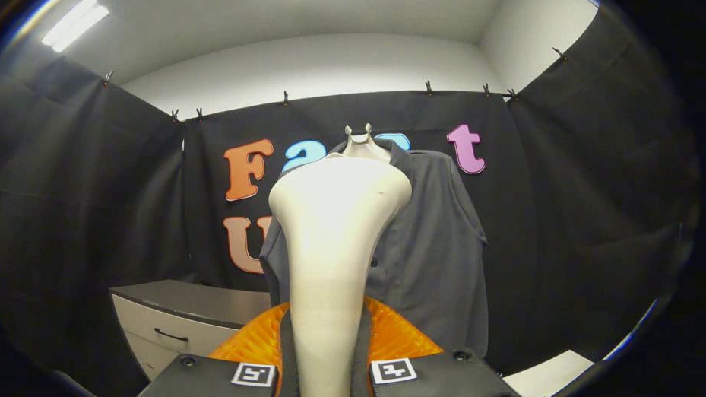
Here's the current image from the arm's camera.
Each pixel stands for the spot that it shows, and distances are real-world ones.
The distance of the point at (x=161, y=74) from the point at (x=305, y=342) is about 3144 mm.
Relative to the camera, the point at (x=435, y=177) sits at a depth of 514 mm.
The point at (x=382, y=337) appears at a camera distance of 91 mm.
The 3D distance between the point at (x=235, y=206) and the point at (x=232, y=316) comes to 836 mm.
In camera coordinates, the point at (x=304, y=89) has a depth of 1697 mm.
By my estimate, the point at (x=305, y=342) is 89 mm from the camera.
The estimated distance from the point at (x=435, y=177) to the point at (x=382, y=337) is 470 mm.
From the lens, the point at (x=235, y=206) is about 1182 mm away.
